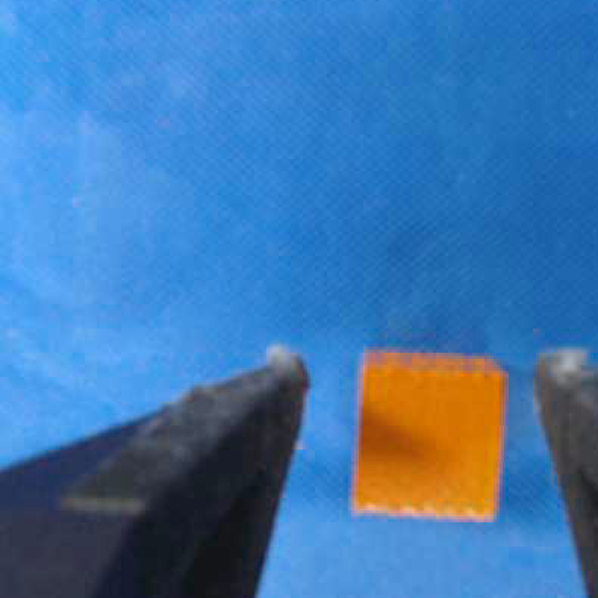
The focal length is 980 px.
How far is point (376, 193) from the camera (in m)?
0.185
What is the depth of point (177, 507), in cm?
9.7
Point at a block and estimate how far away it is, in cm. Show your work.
Position in the image: (429, 436)
Edges: (356, 431), (504, 440)
Size in the image = √((504 - 356)² + (440 - 431)²) = 148 px
Physical size ≈ 2.5 cm
Depth = focal length × physical size / size in the image = 980 × 2.5 / 148 = 16.6 cm
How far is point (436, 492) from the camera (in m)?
0.167
